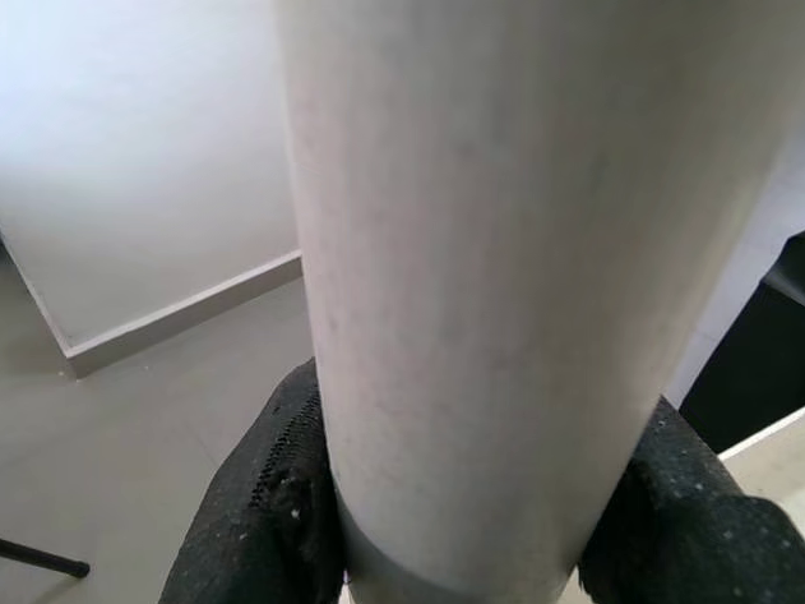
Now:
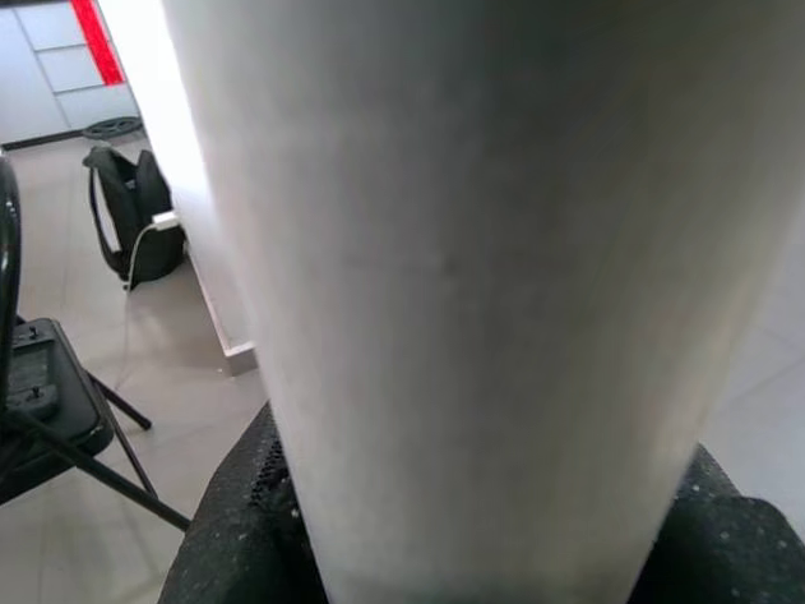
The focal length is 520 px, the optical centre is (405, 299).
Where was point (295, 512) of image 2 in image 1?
on the gripper
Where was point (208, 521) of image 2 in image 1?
on the gripper
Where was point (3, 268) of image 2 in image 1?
out of view
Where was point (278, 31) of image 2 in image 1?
out of view
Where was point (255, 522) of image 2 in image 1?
on the gripper
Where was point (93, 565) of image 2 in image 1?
out of view
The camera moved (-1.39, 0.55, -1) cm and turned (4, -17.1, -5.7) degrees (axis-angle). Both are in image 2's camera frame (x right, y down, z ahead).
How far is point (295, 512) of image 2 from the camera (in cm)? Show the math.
In image 1: it moves with the camera, so can't triangulate
Depth by eye ≈ 6.4 cm
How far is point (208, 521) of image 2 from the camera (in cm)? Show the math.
In image 1: it moves with the camera, so can't triangulate
Depth by eye ≈ 6.5 cm
